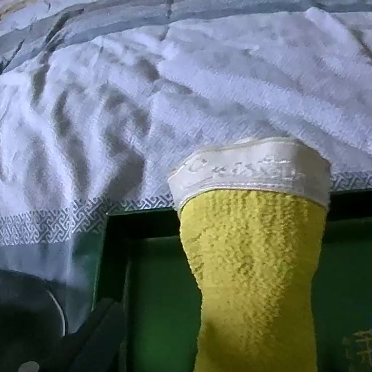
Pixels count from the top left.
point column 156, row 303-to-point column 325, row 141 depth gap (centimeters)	5.6
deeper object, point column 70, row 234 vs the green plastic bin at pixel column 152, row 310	point column 70, row 234
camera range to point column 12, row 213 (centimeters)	25.9
